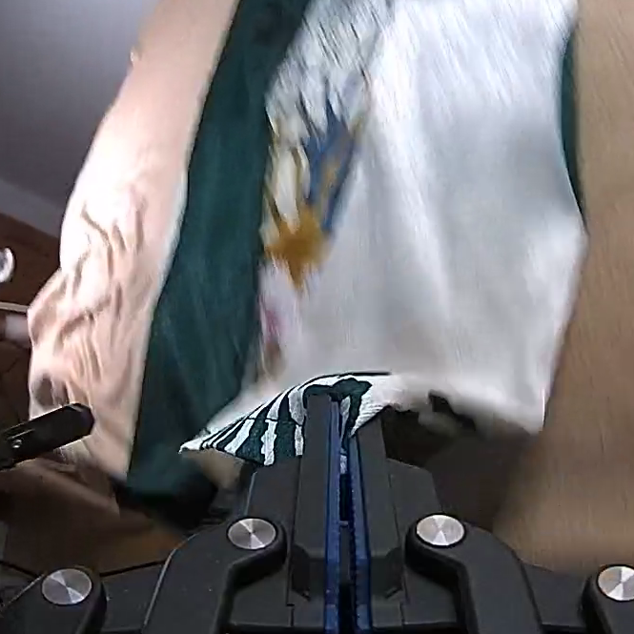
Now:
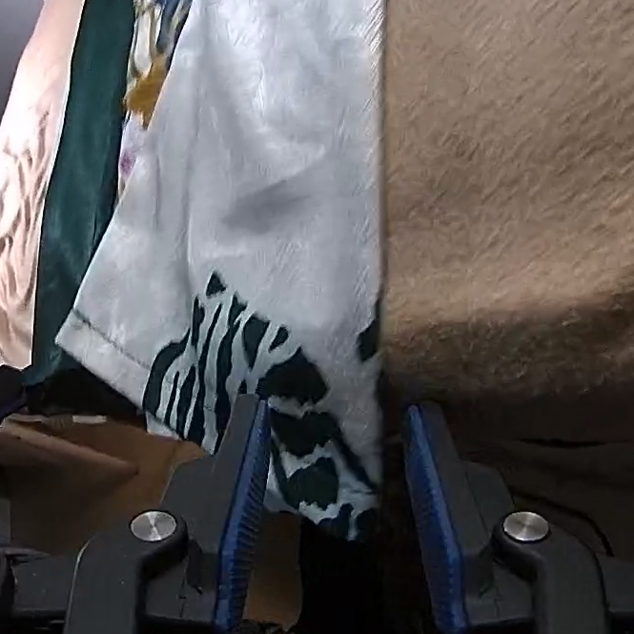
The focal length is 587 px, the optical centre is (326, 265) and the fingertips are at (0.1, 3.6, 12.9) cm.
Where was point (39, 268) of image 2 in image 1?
[143, 375]
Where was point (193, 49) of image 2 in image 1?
[359, 230]
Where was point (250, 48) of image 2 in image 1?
[430, 261]
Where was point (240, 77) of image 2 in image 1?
[422, 289]
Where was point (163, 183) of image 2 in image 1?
[322, 356]
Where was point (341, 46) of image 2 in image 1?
[532, 299]
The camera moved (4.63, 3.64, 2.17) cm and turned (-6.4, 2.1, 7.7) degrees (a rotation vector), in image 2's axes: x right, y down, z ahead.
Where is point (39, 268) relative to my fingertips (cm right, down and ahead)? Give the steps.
Match in image 1: (143, 375)
Lens distortion: too large to triangulate
Depth ~ 27.9 cm
Right of the camera ~ -14.9 cm
Down from the camera ~ 0.1 cm
Offset = (right, down, depth) - fingertips = (-14.9, 0.1, 27.9) - (0.1, 3.6, 12.9) = (-15.0, -3.5, 15.0) cm
Would the fingertips close on that exact spot? no
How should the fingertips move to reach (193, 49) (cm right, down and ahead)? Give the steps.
Match in image 1: (359, 230)
Lens distortion: large, but it mostly cancels out here
Without the rotation = (359, 230) rotated by (6.4, -2.1, -7.7) degrees = (328, 161)
Parallax in x = 328 - 193 = 135 px
Pixels from centre = 328 - 326 = 2 px
Depth = (focal length * move right - pixels from centre * move ahead) / parallax = (587 * 4.63 - 2 * 2.17) / 135 = (2717.81 - 4.34) / 135 = 2713.47 / 135 = 20.1 cm
Right of the camera ~ -4.9 cm
Down from the camera ~ -8.0 cm
Offset = (right, down, depth) - fingertips = (-4.9, -8.0, 20.1) - (0.1, 3.6, 12.9) = (-5.0, -11.6, 7.2) cm
Would the fingertips close on that exact spot? no
